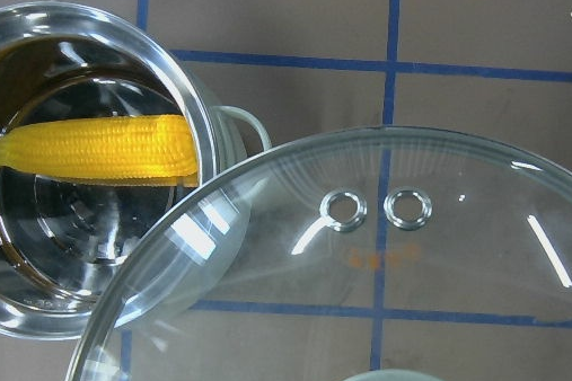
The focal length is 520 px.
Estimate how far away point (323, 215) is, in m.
0.231
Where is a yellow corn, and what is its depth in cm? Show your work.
Location: (147, 149)
Opposite edges: (92, 118), (92, 183)
Apparent size = 183 - 118 = 65 px
Real size ≈ 5.3 cm
Depth = focal length * real size / apparent size = 520 * 5.3 / 65 = 42.4 cm
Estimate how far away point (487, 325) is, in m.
0.495
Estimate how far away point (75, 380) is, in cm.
20.2
